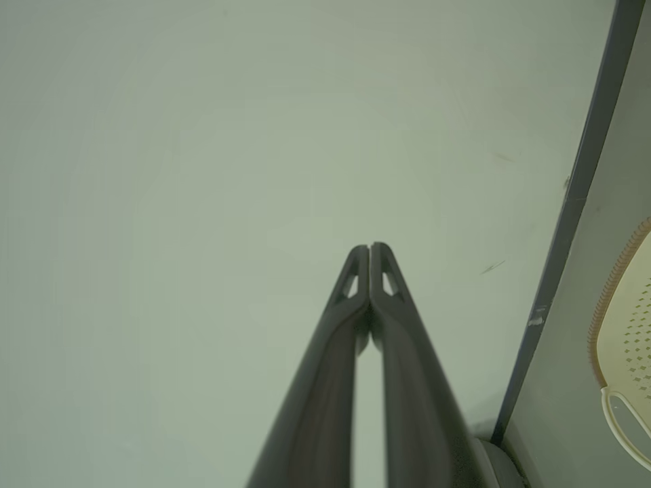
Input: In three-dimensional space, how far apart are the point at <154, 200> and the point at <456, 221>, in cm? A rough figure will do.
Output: 55 cm.
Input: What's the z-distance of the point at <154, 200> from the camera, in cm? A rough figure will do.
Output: 56 cm.
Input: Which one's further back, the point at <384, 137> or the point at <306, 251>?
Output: The point at <306, 251>.
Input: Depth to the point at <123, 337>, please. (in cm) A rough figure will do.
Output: 72 cm.
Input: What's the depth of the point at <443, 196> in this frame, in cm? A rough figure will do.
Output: 60 cm.
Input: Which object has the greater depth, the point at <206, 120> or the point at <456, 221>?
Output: The point at <456, 221>.
